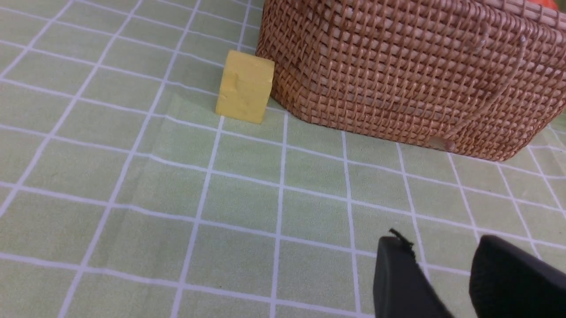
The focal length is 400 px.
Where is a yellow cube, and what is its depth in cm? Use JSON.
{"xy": [246, 83], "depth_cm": 26.6}
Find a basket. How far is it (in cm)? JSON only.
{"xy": [427, 73], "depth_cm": 27.4}
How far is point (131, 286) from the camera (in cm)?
18.7
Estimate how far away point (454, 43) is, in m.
0.258
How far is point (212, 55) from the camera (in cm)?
33.2
